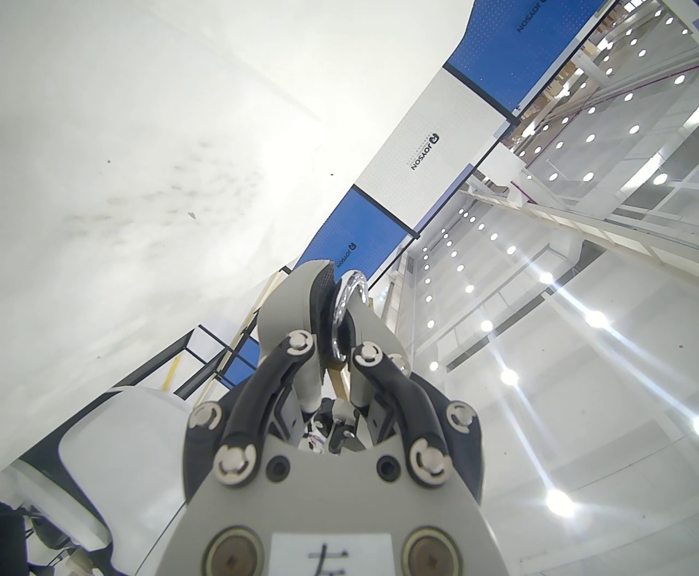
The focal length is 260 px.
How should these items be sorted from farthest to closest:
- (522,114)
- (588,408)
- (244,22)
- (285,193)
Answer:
1. (588,408)
2. (522,114)
3. (285,193)
4. (244,22)

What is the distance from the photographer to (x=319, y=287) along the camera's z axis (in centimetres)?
11.8

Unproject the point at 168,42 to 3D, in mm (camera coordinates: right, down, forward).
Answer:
(-65, -93, 89)

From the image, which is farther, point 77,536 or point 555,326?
point 555,326

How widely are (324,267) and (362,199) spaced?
3367 mm

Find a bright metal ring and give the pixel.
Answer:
(341, 304)

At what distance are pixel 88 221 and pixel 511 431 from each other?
230.19 inches

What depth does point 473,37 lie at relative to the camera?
7.855 feet

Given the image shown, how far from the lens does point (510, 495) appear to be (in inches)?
159.44

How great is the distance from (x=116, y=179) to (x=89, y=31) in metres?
0.058

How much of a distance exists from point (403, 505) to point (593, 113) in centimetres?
767.3

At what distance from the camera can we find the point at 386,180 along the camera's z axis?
3124 millimetres

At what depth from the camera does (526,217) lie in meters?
5.753

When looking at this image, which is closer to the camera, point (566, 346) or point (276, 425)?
point (276, 425)

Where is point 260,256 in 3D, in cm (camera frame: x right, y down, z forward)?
(-12.2, -5.2, 39.8)

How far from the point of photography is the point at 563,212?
4449 millimetres

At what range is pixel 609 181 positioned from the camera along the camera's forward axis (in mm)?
3892

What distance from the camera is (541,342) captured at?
14.901 ft
